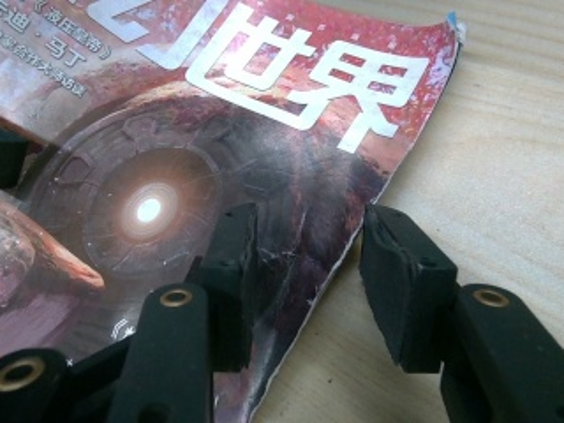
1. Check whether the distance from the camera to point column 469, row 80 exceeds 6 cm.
Yes.
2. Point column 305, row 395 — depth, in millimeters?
Approx. 102 mm.
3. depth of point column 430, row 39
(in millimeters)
Approx. 134 mm.
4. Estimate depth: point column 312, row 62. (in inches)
Approx. 5.5 in.
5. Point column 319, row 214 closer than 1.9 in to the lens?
No.
